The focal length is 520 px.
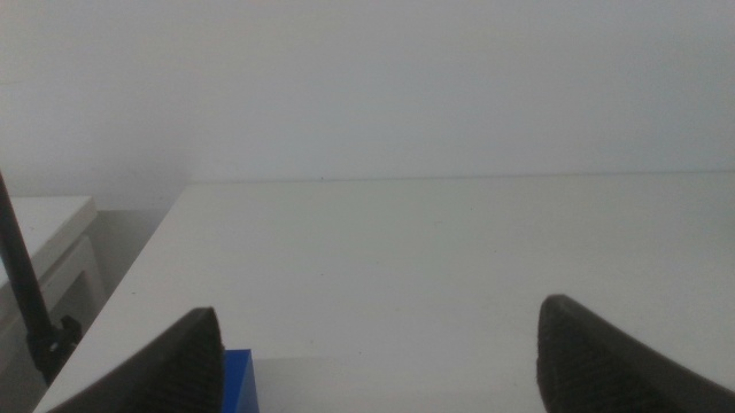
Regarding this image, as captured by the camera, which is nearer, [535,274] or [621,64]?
[535,274]

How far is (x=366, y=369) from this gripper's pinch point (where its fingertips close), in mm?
260

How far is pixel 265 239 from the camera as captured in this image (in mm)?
532

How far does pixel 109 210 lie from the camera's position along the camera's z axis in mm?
664

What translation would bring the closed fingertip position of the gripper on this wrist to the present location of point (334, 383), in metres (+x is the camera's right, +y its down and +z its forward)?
(-0.026, 0.090, 0.235)

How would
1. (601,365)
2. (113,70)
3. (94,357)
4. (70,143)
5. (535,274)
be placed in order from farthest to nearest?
(70,143), (113,70), (535,274), (94,357), (601,365)

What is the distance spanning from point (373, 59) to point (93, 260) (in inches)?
16.44

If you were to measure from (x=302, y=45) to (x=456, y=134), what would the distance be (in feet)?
0.675

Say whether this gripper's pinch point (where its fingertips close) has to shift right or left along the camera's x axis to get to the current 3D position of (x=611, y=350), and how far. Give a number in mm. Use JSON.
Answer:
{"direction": "right", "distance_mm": 38}

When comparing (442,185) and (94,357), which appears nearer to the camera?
(94,357)

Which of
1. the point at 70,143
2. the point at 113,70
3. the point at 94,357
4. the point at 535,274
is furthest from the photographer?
the point at 70,143

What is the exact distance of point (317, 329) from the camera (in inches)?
15.91

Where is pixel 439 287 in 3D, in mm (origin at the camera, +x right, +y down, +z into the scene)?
(63, 70, 450)

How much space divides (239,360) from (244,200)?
1.155 ft

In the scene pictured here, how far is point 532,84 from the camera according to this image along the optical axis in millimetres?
596

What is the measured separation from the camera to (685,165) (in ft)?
2.110

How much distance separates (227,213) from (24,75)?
0.907ft

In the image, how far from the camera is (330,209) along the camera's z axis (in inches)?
23.18

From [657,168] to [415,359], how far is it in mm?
451

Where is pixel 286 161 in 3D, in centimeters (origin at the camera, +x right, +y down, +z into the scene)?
(-9.8, -5.5, 63.5)

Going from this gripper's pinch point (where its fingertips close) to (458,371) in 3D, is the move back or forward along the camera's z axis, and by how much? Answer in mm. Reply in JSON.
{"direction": "forward", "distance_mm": 242}

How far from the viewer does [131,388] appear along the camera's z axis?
0.083 m

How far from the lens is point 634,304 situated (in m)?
0.421

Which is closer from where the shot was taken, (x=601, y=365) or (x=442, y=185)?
(x=601, y=365)

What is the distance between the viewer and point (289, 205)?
60.1cm

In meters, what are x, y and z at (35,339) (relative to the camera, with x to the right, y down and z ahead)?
(-0.283, 0.113, 0.445)

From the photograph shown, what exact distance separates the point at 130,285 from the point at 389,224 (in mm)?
257
